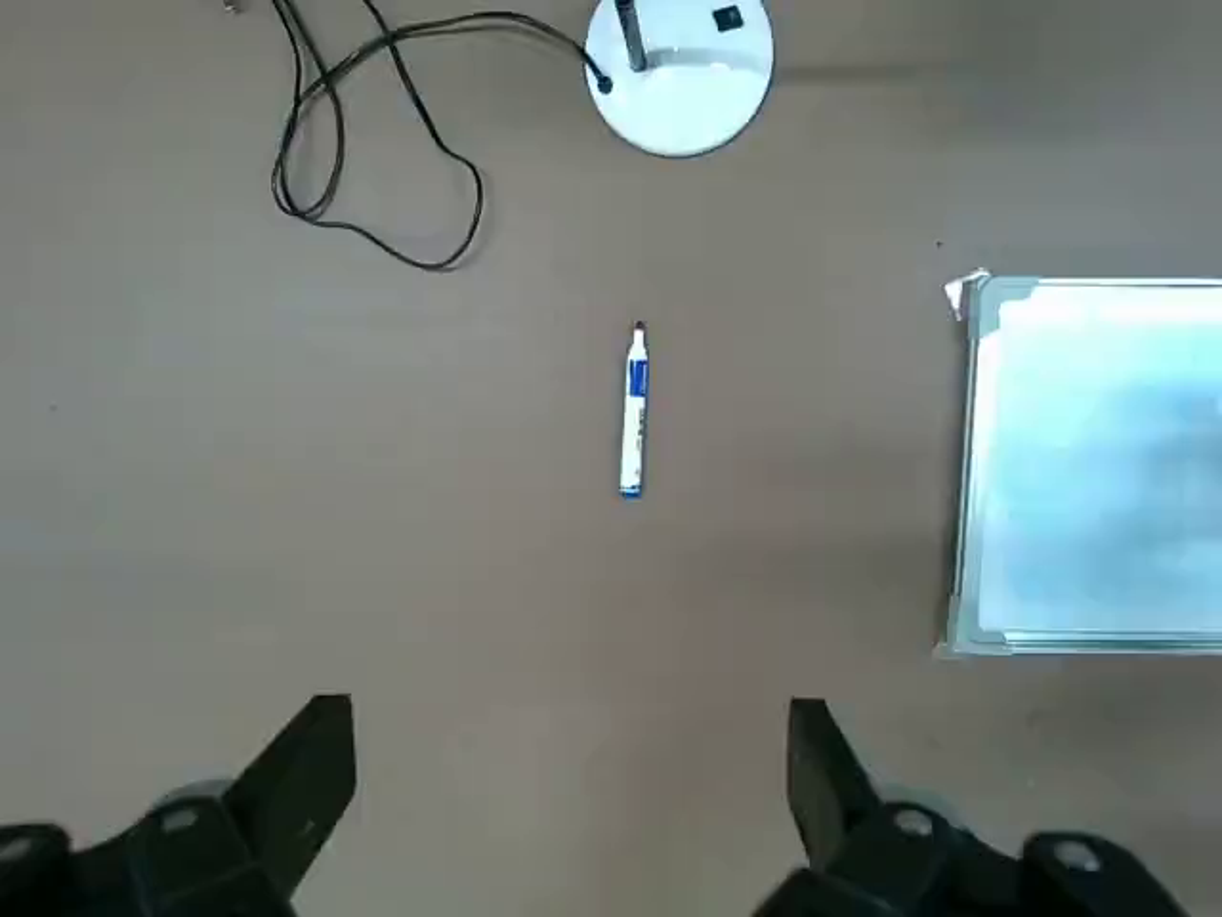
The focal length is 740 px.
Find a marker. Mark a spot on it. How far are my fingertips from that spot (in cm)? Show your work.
Where the fingertips would meet: at (575, 709), depth ≈ 15.6 cm
Marker: at (638, 358), depth ≈ 57.6 cm
Forward = object depth - fingertip depth = 57.6 - 15.6 = 42.0 cm
Right of the fingertips ≈ 2.7 cm
Down from the fingertips ≈ -13.7 cm
Distance = √(forward² + right² + down²) = √(42.0² + 2.7² + (-13.7)²) = 44.3 cm
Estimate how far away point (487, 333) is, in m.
0.583
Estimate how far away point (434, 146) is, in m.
0.567
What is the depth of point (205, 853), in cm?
8.8
